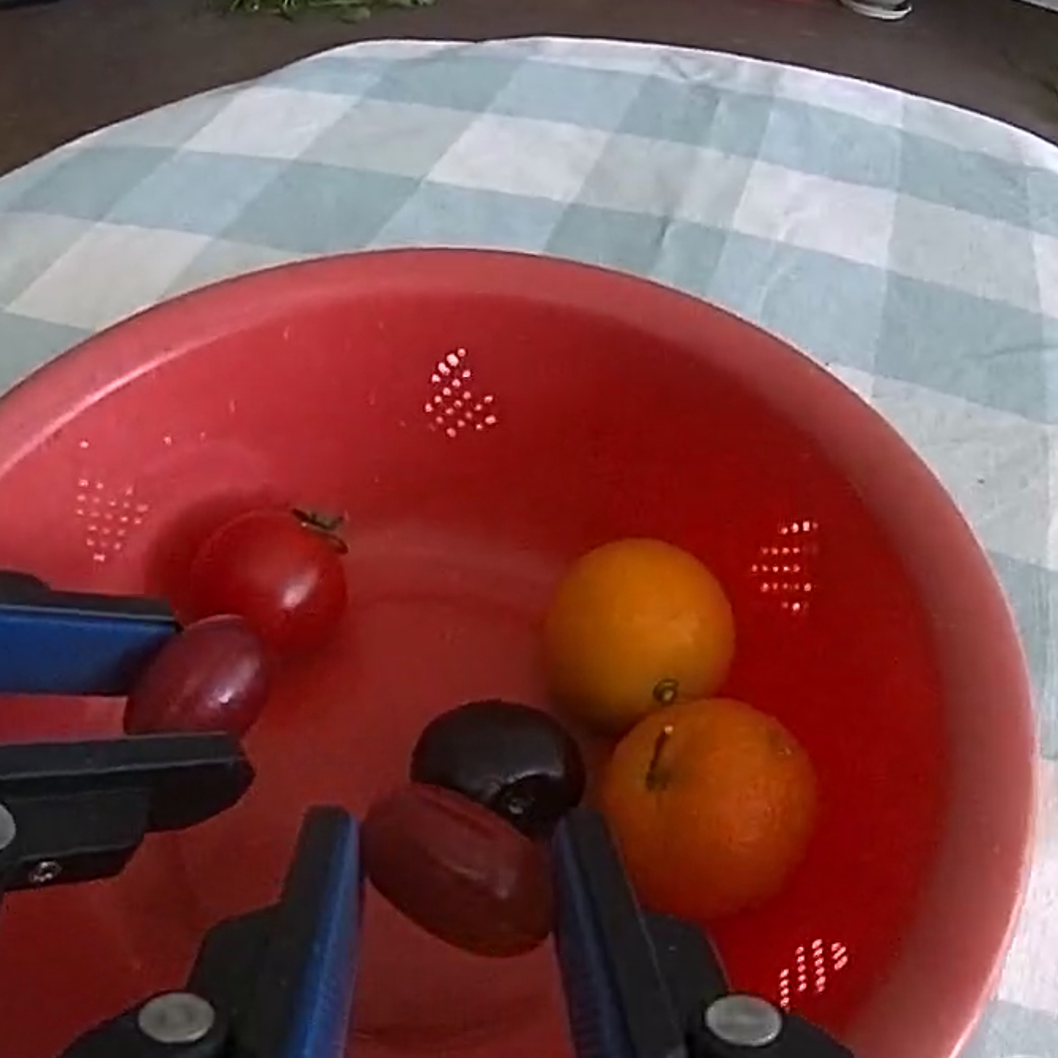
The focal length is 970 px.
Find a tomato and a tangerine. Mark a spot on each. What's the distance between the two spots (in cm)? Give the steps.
Tomato: at (268, 569), depth ≈ 19.0 cm
Tangerine: at (707, 797), depth ≈ 14.5 cm
Offset in the image plane ≈ 8.4 cm
Depth offset = 19.0 − 14.5 = 4.5 cm
Total distance = √(offset in the image plane² + depth offset²) = √(8.4² + 4.5²) = 9.5 cm
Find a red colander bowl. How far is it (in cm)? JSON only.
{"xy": [496, 412], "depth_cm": 20.8}
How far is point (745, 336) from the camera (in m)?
0.176
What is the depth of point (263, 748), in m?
0.192
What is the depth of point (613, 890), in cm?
10.0
